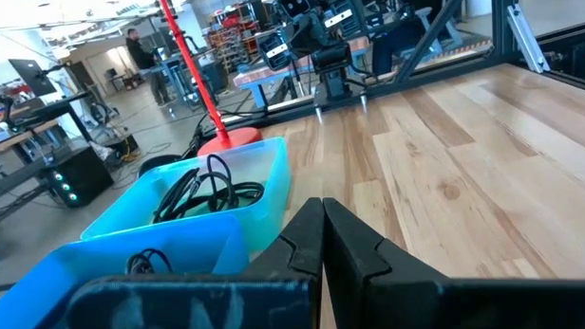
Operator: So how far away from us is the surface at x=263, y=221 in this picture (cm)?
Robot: 34.1 cm
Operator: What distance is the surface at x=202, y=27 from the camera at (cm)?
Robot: 487.4 cm
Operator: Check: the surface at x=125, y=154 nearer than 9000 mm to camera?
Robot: Yes
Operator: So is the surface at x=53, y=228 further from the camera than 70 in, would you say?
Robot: Yes
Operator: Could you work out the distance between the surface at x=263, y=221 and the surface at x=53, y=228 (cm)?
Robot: 357.1 cm
